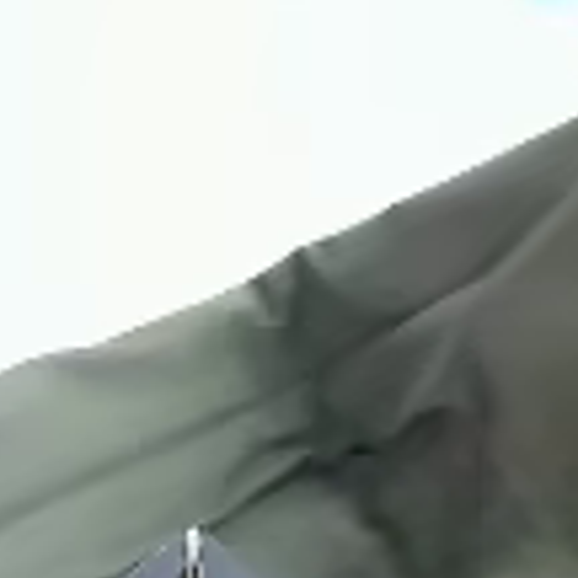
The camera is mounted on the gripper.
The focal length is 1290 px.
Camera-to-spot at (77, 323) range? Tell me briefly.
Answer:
Approximately 55cm.
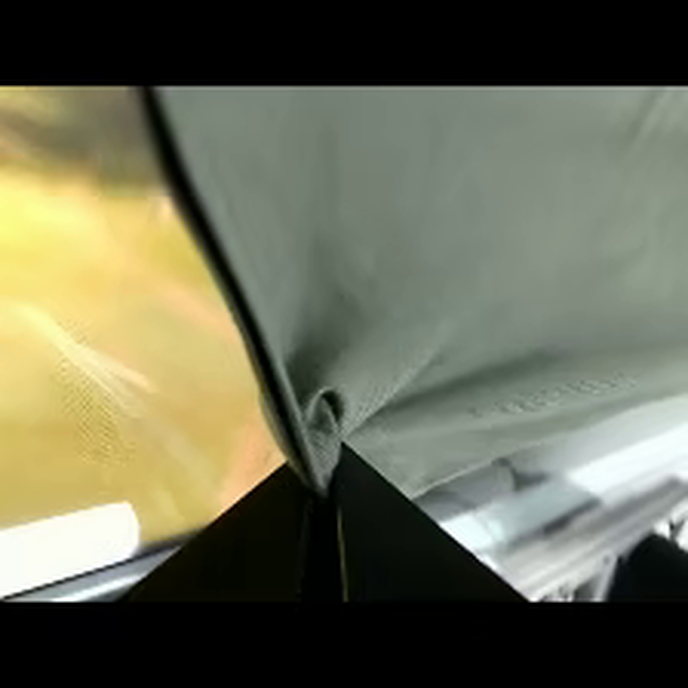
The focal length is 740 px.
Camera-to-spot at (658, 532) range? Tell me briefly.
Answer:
Approximately 72cm.
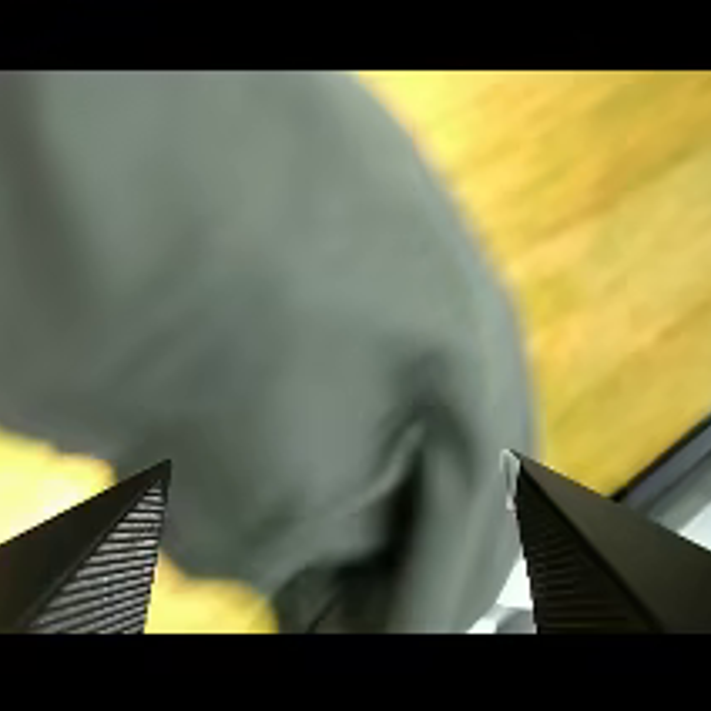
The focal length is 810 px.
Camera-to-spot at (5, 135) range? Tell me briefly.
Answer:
Approximately 26cm.
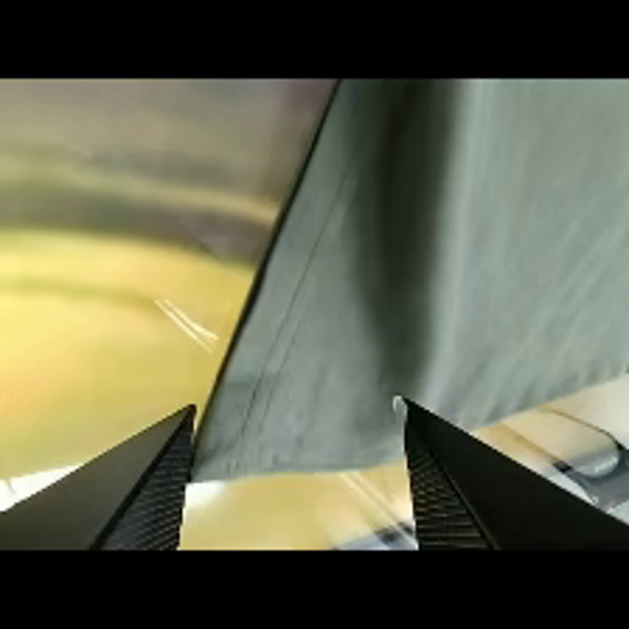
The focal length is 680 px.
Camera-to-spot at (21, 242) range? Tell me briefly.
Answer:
Approximately 15cm.
